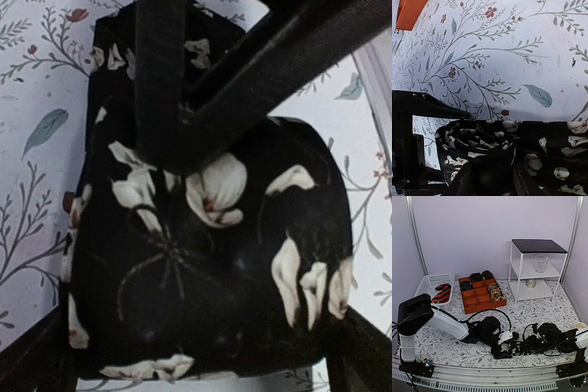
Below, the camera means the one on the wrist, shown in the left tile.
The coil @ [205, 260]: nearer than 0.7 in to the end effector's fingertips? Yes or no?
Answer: no
